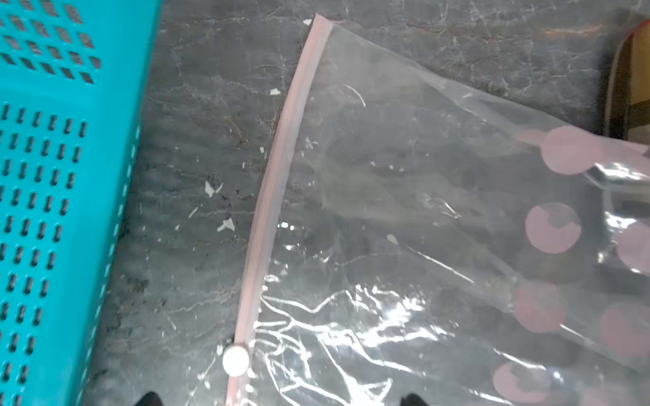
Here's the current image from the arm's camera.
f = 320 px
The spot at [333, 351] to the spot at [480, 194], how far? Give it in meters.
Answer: ~0.146 meters
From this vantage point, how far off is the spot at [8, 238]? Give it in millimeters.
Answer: Approximately 159 millimeters.
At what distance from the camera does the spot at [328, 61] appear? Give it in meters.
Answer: The depth is 0.227 meters.
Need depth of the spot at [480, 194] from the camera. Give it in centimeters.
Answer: 24.2 centimeters from the camera.
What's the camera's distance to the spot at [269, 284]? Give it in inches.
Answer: The camera is 7.7 inches from the spot at [269, 284].
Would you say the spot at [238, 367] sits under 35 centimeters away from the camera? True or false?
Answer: true
